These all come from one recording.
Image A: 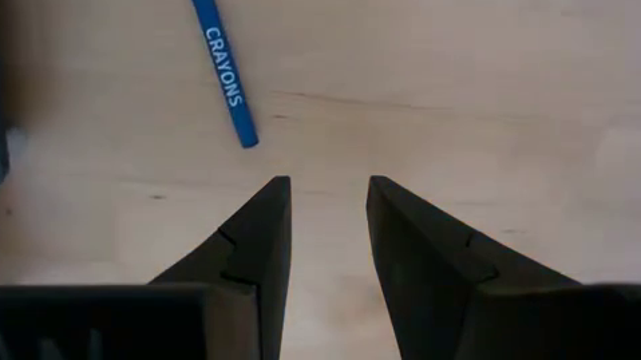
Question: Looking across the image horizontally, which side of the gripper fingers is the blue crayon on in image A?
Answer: Left

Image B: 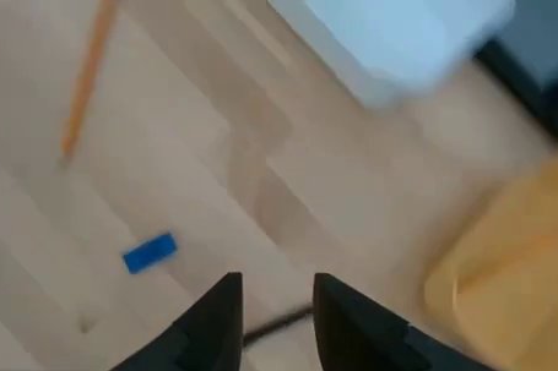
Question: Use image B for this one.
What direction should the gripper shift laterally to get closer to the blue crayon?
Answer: Left

